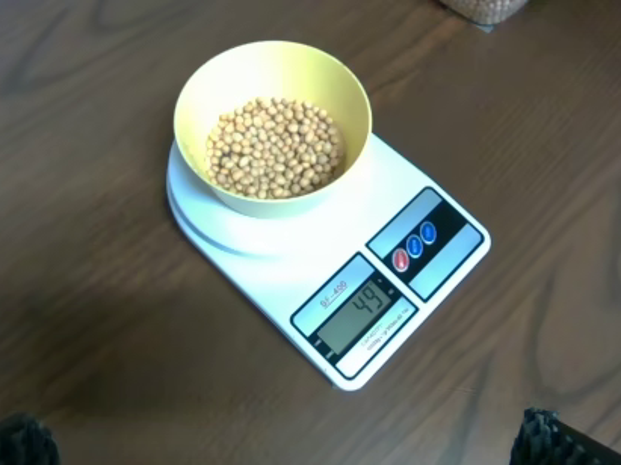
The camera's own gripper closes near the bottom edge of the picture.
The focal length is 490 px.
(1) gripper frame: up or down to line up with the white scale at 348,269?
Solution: down
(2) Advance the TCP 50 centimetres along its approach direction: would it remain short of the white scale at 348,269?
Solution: No
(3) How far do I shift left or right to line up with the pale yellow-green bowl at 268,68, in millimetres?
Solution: left by 12
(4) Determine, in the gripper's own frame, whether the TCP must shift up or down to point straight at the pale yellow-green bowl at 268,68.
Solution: up
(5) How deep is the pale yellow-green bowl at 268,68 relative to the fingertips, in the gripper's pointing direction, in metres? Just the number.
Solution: 0.282
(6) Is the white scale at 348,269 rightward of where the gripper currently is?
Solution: Yes
